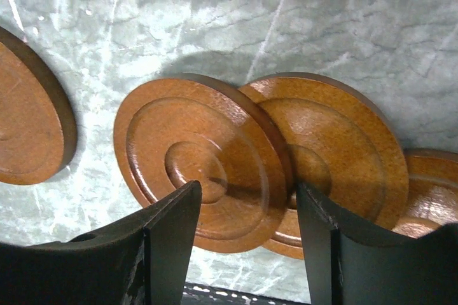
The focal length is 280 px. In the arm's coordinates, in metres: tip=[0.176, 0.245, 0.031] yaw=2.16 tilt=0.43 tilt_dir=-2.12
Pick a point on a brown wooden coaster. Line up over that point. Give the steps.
Brown wooden coaster: at (30, 123)
Where the gripper would land: (248, 185)
Gap right in the picture ≈ -0.139 m
Gap up in the picture ≈ 0.023 m
Picture right, in the arm's axes = (cos(yaw), sin(yaw)) = (cos(2.16), sin(2.16)) = (-0.556, 0.831)
Picture up, in the arm's axes = (-sin(yaw), cos(yaw)) = (-0.831, -0.556)
Move = gap right · picture right + gap up · picture up = -0.139 · (-0.556, 0.831) + 0.023 · (-0.831, -0.556) = (0.058, -0.128) m
Goal = tip + move = (0.176, 0.245) + (0.058, -0.128) = (0.234, 0.117) m
Distance to move = √(0.058² + (-0.128)²) = 0.141 m
Lined up already (within 0.02 m)? 0.141 ≥ 0.02, so no
